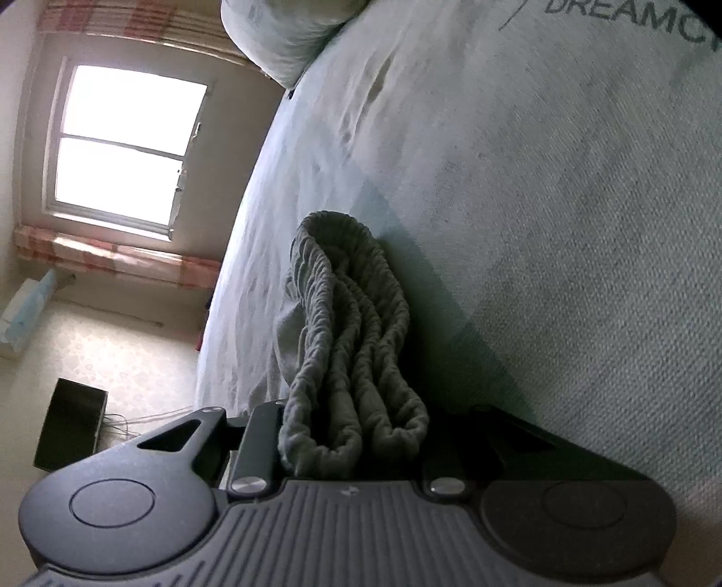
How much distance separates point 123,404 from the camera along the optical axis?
203.9cm

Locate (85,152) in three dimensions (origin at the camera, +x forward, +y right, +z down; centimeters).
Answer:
(203.2, -233.5, -140.3)

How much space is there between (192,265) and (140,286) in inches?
25.44

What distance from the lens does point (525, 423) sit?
0.256ft

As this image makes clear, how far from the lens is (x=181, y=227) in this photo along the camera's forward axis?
105.43 inches

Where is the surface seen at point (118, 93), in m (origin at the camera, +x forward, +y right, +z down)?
(1.801, -1.868, -1.771)

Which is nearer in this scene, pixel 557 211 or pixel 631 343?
pixel 631 343

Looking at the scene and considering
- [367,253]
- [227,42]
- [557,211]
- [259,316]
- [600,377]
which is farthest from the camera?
[227,42]

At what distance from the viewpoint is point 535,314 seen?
0.09m

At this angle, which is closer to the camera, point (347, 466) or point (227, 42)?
point (347, 466)

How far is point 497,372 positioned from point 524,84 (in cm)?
11.8

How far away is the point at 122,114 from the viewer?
1944mm

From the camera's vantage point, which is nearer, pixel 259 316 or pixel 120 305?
pixel 259 316

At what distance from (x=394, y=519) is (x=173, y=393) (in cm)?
282.2

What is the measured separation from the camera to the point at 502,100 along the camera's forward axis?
11.4cm

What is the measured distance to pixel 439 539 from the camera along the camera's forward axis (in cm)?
4.5

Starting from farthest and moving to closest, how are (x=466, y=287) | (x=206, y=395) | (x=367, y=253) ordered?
(x=206, y=395) → (x=367, y=253) → (x=466, y=287)

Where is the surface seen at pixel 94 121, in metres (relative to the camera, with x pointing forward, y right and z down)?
(1.883, -2.165, -1.617)

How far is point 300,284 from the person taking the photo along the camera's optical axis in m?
0.15

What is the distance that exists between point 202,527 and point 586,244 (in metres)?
0.12

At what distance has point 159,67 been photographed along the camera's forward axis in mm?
1751

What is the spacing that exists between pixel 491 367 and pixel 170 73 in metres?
2.88

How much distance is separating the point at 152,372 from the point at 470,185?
9.570ft
